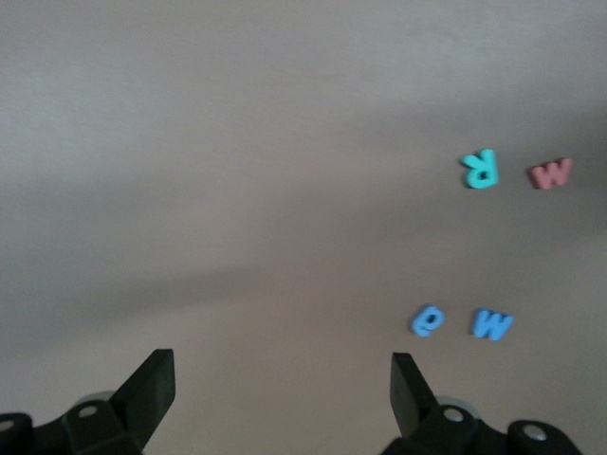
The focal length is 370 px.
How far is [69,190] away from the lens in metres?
0.307

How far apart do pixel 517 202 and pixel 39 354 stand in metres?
0.485

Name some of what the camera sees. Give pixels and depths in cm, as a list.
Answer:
- blue small letter (427, 321): 38.0 cm

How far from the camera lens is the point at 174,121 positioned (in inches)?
11.81

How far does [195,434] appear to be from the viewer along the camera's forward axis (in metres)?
0.397

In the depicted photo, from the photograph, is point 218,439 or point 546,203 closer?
point 546,203

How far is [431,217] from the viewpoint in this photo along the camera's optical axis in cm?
35.2

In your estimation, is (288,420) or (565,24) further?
(288,420)

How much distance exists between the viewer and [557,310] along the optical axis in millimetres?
401

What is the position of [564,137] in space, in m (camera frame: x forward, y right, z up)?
(0.342, 0.243, 0.088)

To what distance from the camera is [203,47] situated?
28.7 cm

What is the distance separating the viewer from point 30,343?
0.345 metres

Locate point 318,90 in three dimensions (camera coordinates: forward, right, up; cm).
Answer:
(30.6, 1.0, 11.8)

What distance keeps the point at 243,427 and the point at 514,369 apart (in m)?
0.314

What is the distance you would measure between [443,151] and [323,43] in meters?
0.141

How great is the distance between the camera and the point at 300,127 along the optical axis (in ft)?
1.028

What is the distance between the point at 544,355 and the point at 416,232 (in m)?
0.228

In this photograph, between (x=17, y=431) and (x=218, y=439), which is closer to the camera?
(x=17, y=431)
